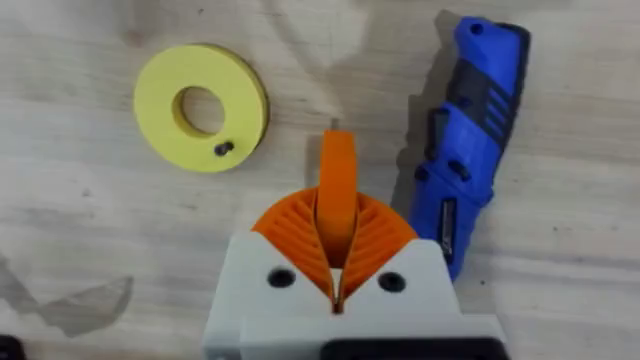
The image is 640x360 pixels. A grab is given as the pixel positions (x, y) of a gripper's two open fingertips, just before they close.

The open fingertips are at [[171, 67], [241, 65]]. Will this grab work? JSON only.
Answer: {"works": false, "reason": "too_narrow"}

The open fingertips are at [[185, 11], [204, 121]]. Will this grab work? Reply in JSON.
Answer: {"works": true}

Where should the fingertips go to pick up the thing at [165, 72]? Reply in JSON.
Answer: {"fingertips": [[205, 112], [250, 170]]}

